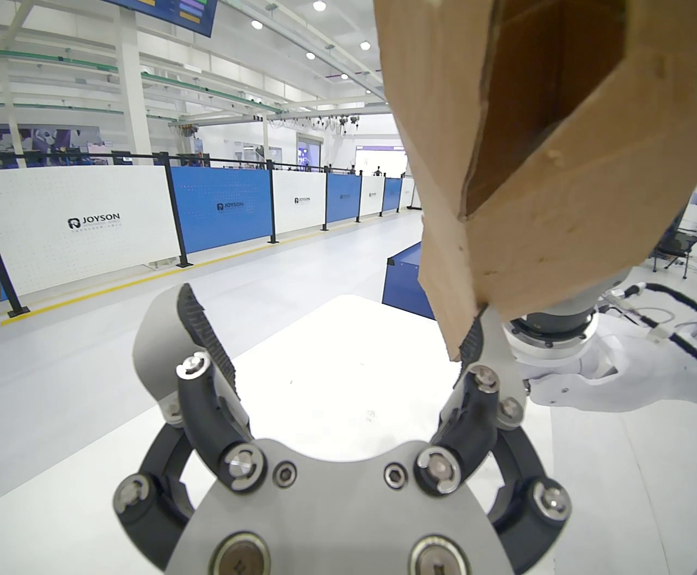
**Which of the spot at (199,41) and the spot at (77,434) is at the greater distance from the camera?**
spot at (199,41)

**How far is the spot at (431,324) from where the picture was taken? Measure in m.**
0.74

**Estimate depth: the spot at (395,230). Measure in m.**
5.12

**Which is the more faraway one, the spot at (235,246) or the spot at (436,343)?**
spot at (235,246)

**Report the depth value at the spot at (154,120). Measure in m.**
4.73

